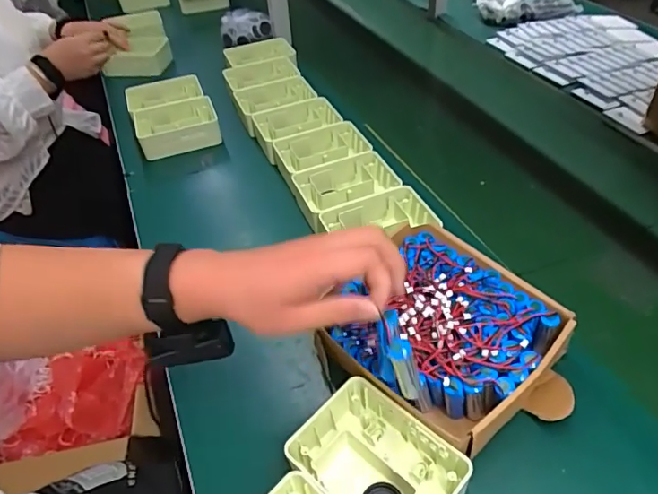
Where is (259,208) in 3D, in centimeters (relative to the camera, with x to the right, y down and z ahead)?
(-11.6, -6.5, 85.4)

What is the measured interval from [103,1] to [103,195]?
828 mm

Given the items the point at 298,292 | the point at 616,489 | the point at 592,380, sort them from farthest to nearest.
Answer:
the point at 592,380
the point at 616,489
the point at 298,292

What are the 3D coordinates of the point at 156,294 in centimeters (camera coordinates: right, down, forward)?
(-13.9, 3.8, 41.3)

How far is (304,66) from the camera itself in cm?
133.1

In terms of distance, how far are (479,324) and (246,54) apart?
852mm

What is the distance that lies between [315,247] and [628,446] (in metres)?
0.36

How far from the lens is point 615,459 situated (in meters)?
0.47

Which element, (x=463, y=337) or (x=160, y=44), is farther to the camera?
(x=160, y=44)

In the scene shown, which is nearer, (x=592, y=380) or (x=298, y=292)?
(x=298, y=292)

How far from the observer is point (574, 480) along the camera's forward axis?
1.499 ft

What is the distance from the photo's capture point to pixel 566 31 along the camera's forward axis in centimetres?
120.4

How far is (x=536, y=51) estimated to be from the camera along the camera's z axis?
111.6cm

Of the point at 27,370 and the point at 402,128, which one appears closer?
the point at 27,370

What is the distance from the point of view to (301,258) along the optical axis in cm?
40.0

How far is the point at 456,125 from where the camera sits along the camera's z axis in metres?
1.10

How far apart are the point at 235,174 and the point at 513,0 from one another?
905 mm

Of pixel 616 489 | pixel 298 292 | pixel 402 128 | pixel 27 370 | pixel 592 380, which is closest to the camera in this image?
pixel 298 292

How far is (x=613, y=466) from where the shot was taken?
462 mm

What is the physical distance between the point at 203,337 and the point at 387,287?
168 millimetres

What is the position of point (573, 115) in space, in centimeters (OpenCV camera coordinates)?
(49.7, -26.7, 100.7)

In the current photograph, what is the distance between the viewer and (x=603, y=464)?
0.46m

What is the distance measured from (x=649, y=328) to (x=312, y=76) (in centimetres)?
100.2
